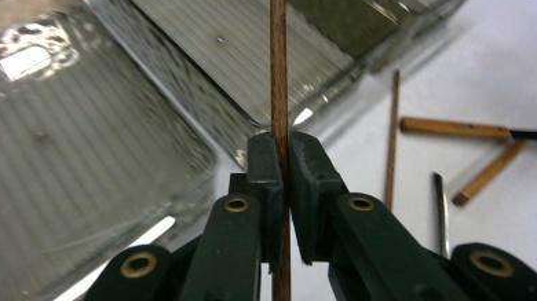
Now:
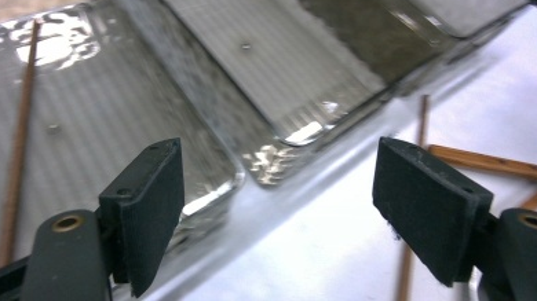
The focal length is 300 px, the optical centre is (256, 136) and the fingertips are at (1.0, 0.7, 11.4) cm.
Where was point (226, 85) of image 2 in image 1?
[200, 79]
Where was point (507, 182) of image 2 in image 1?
[477, 144]
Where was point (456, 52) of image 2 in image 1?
[420, 26]
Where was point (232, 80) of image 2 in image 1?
[204, 73]
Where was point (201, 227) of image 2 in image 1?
[187, 212]
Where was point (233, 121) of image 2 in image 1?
[210, 111]
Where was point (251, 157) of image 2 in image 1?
[231, 142]
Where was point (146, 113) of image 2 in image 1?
[129, 112]
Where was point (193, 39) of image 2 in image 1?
[164, 37]
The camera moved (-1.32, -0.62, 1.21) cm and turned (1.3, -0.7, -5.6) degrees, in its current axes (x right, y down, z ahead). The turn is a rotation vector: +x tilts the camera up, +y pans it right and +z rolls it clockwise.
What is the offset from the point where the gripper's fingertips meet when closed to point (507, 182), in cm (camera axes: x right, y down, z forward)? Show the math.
Match in image 1: (477, 144)
Lens distortion: small
Without the rotation = (477, 144) rotated by (-1.3, 0.7, 5.6) degrees = (481, 173)
Shift in x = 481 - 507 = -26 px
Pixels from centre = 481 - 256 = 225 px
Depth = (focal length * move right - pixels from centre * move ahead) / shift = (300 * (-1.32) - 225 * 1.21) / (-26) = (-396 - 272.25) / (-26) = -668.25 / (-26) = 25.7 cm
Right of the camera: about 21.8 cm
Down from the camera: about 4.0 cm
Offset = (right, down, depth) - fingertips = (21.8, 4.0, 25.7) - (1.0, 0.7, 11.4) = (20.8, 3.3, 14.3) cm
If I closed now, would that point be between the fingertips? no
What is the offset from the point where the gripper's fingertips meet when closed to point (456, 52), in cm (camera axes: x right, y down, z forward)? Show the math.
Match in image 1: (420, 26)
Lens distortion: small
Without the rotation = (420, 26) rotated by (-1.3, 0.7, 5.6) degrees = (433, 50)
Shift in x = 433 - 456 = -23 px
Pixels from centre = 433 - 256 = 177 px
Depth = (focal length * move right - pixels from centre * move ahead) / shift = (300 * (-1.32) - 177 * 1.21) / (-23) = (-396 - 214.17) / (-23) = -610.17 / (-23) = 26.5 cm
Right of the camera: about 17.9 cm
Down from the camera: about -7.5 cm
Offset = (right, down, depth) - fingertips = (17.9, -7.5, 26.5) - (1.0, 0.7, 11.4) = (16.9, -8.2, 15.1) cm
If I closed now, would that point be between the fingertips? no
